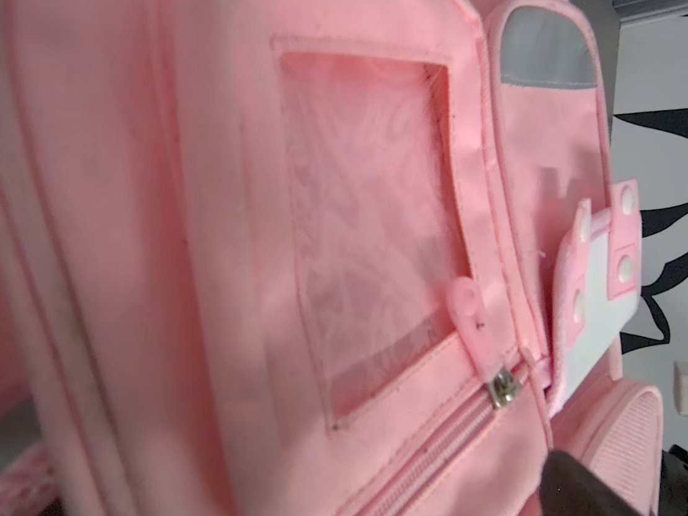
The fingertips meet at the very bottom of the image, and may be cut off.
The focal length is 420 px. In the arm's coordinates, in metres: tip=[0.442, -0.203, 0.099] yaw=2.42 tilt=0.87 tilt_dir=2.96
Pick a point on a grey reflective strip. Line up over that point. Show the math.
Grey reflective strip: pixel (543, 44)
Where the gripper would land: (327, 483)
Offset right in the picture: about 0.131 m
Offset up in the picture: about 0.125 m
Picture right, in the arm's axes = (cos(yaw), sin(yaw)) = (cos(2.42), sin(2.42)) = (-0.751, 0.661)
Picture up, in the arm's axes = (-sin(yaw), cos(yaw)) = (-0.661, -0.751)
Move = offset right * picture right + offset up * picture up = 0.131 * (-0.751, 0.661) + 0.125 * (-0.661, -0.751) = (-0.181, -0.007) m
Goal = tip + move = (0.442, -0.203) + (-0.181, -0.007) = (0.261, -0.210) m
Length of the move = sqrt((-0.181)^2 + (-0.007)^2) = 0.181 m
Lined up before moving (within 0.02 m)? 0.181 >= 0.02, so no
